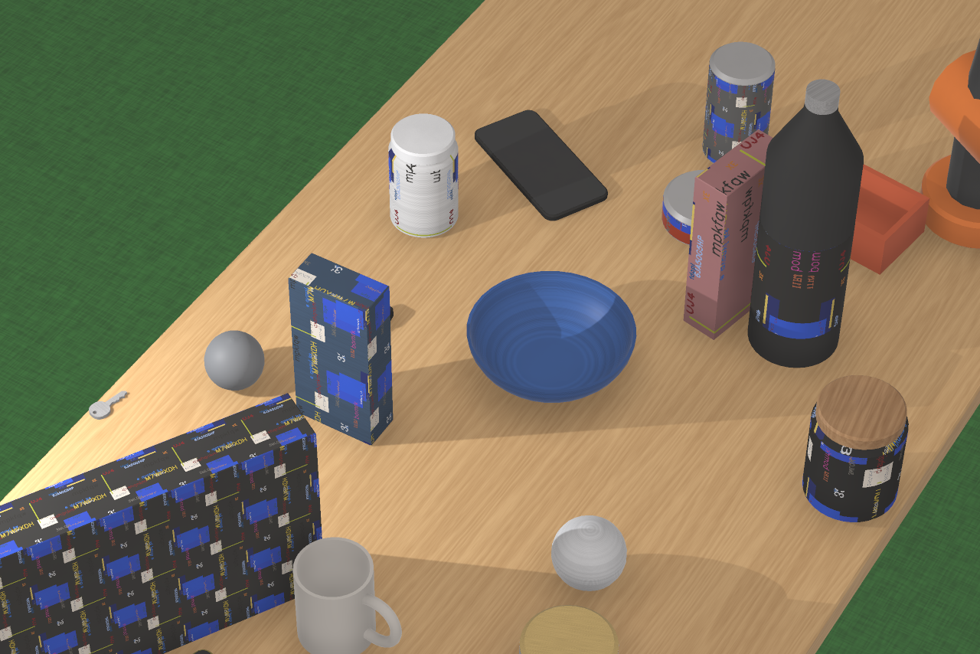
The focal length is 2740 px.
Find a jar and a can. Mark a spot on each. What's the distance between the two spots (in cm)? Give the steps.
Jar: at (423, 175), depth ≈ 266.9 cm
Can: at (736, 96), depth ≈ 273.4 cm
Difference in the image plane ≈ 32.2 cm
Depth difference = 273.4 - 266.9 = 6.5 cm
Distance = √(difference in the image plane² + depth difference²) = √(32.2² + 6.5²) = 32.8 cm
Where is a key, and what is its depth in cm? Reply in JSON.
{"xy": [104, 407], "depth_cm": 256.8}
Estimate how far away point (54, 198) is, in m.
3.93
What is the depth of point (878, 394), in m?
2.44
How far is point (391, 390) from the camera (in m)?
2.53
